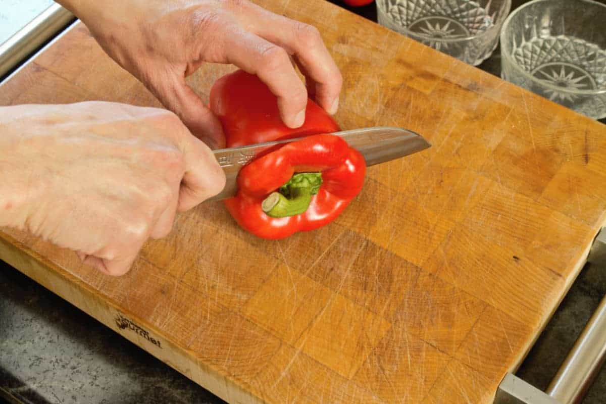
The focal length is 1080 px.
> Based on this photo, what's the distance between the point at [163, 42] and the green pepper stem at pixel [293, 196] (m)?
That's roughly 0.132 metres.
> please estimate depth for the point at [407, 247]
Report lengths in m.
Depth: 0.728 metres.
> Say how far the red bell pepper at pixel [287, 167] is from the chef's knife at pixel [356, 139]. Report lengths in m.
Roughly 0.055 metres.
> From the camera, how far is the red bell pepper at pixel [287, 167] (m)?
Depth: 0.708 metres.
